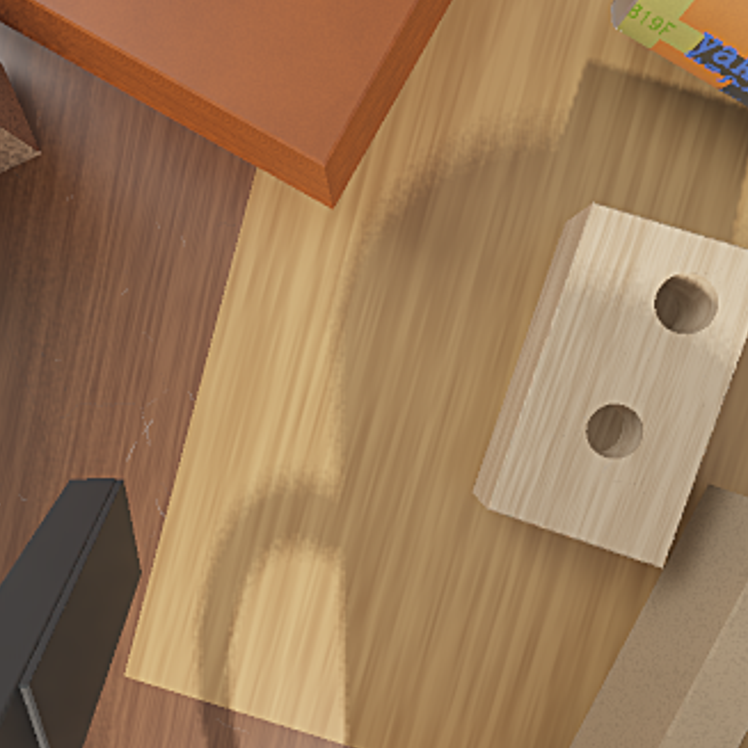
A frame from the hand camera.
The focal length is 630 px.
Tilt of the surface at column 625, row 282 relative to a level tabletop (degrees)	0
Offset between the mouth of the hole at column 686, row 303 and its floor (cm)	2.4
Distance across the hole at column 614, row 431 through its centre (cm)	1.7
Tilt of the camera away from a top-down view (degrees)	1
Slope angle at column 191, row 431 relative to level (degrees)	2
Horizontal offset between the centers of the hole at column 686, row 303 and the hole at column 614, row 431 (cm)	4.3
